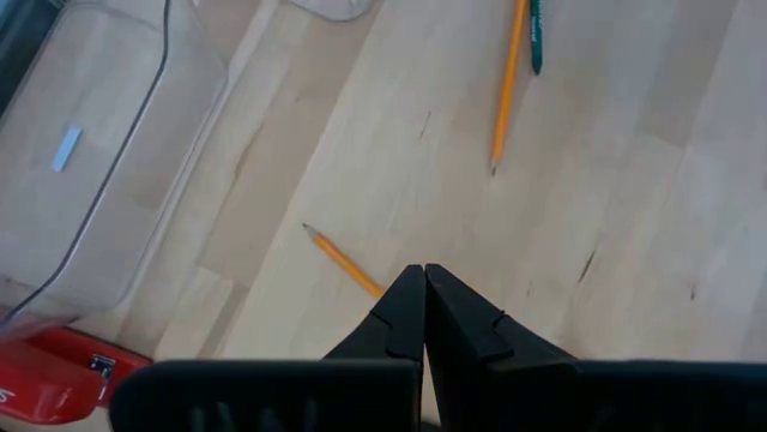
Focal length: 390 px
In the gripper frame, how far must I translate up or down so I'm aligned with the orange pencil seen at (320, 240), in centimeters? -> 6.3 down
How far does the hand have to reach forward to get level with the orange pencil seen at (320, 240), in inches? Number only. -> 7.2
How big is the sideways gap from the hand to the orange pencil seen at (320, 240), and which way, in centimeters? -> 6.2 left
